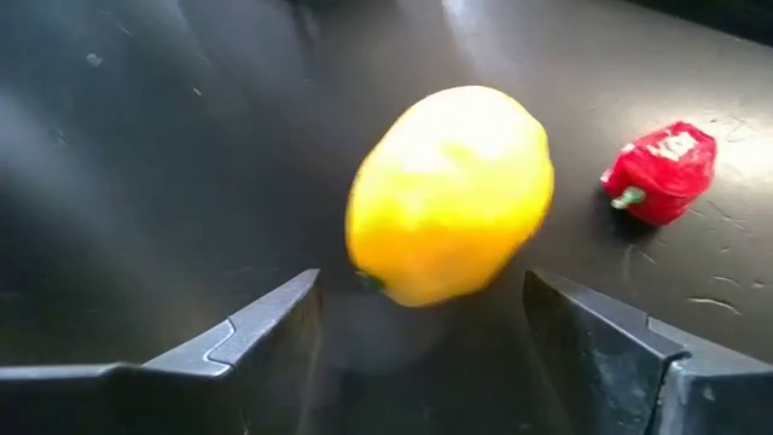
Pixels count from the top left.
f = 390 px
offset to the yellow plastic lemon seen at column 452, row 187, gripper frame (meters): right by 0.003, up by 0.030, back by 0.008
